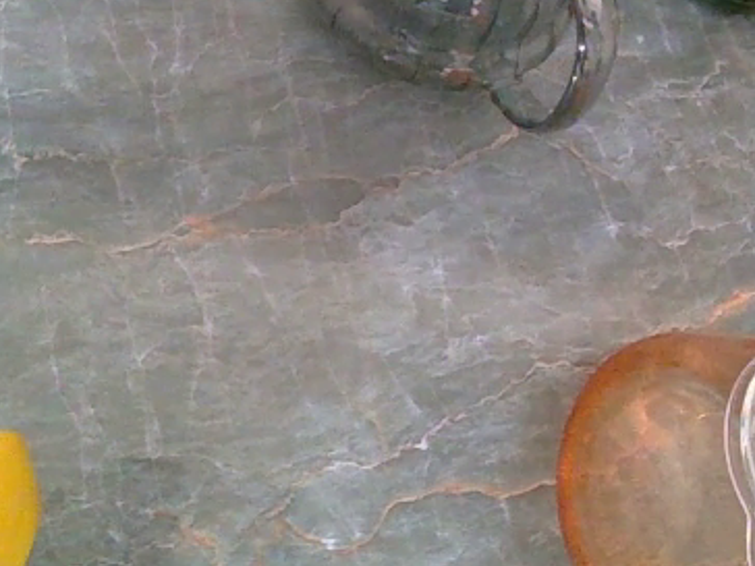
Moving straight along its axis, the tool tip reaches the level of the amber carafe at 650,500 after 128 mm.
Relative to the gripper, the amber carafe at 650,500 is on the right.
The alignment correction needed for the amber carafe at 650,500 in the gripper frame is 73 mm to the right and 146 mm down.
